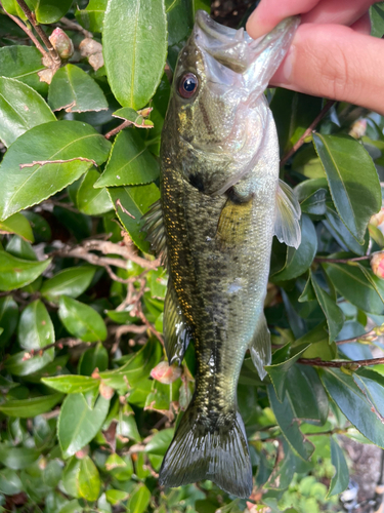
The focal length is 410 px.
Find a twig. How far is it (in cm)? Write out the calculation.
Location: (57, 162)
Opposite edges: (19, 164), (93, 160)
Size in the image = sqrt((93 - 19)^2 + (164 - 160)^2) = 74 px
True size ≈ 2.7 cm
Distance from the camera = focal length * true size / size in the image = 410 * 2.7 / 74 = 15.0 cm
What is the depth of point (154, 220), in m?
0.174
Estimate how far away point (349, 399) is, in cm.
17.9
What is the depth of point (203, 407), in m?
0.189
